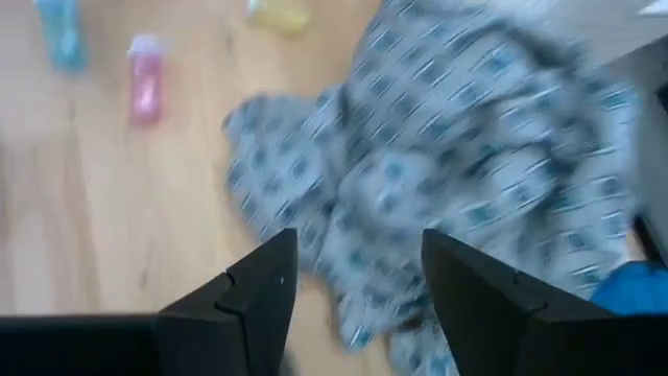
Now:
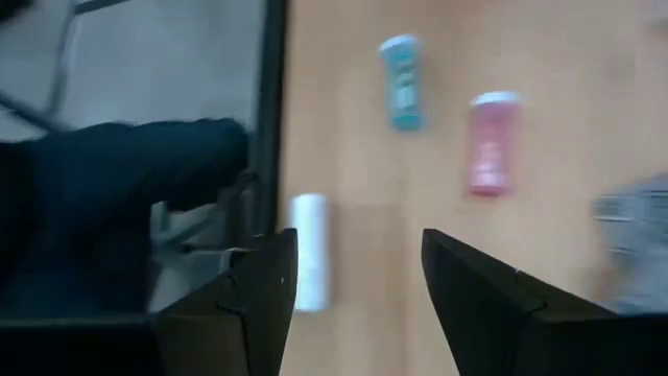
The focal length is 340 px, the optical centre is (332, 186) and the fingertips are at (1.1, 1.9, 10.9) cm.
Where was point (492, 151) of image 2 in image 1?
[149, 90]
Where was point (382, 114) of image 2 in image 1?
[42, 57]
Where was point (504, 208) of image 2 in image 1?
[163, 133]
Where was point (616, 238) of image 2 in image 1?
[234, 138]
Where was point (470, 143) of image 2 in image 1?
[131, 83]
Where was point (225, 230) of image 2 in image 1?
out of view
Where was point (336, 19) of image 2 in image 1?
out of view
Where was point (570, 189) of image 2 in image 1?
[206, 114]
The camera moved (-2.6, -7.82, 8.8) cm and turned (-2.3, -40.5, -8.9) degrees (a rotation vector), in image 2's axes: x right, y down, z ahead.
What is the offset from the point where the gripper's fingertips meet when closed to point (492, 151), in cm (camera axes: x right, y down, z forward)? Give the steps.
Same point in image 1: (149, 90)
Lens distortion: small
Corrected for the turn = (149, 90) rotated by (2.3, 40.5, 8.9) degrees = (421, 77)
Disparity in y = 77 - 151 = -74 px
Pixels from centre = 77 - 186 = -109 px
Depth = (focal length * move down - pixels from centre * move ahead) / disparity = (340 * (-7.82) - (-109) * 8.8) / (-74) = (-2658.8 - (-959.2)) / (-74) = -1699.6 / (-74) = 23.0 cm
Right of the camera = (x - centre x) * depth / focal length = (492 - 332) * 23.0 / 340 = 10.8 cm
Down from the camera = (y - centre y) * depth / focal length = (151 - 186) * 23.0 / 340 = -2.4 cm
Offset = (right, down, depth) - fingertips = (10.8, -2.4, 23.0) - (1.1, 1.9, 10.9) = (9.7, -4.3, 12.1) cm
Is that point where the fingertips would close? no
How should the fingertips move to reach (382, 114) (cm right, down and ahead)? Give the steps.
Same point in image 1: (42, 57)
Lens distortion: small
Corrected for the turn = (42, 57) rotated by (2.3, 40.5, 8.9) degrees = (348, 55)
Disparity in y = 55 - 114 = -59 px
Pixels from centre = 55 - 186 = -131 px
Depth = (focal length * move down - pixels from centre * move ahead) / disparity = (340 * (-7.82) - (-131) * 8.8) / (-59) = (-2658.8 - (-1152.8)) / (-59) = -1506 / (-59) = 25.5 cm
Right of the camera = (x - centre x) * depth / focal length = (382 - 332) * 25.5 / 340 = 3.8 cm
Down from the camera = (y - centre y) * depth / focal length = (114 - 186) * 25.5 / 340 = -5.4 cm
Offset = (right, down, depth) - fingertips = (3.8, -5.4, 25.5) - (1.1, 1.9, 10.9) = (2.7, -7.3, 14.6) cm
Is that point where the fingertips would close? no
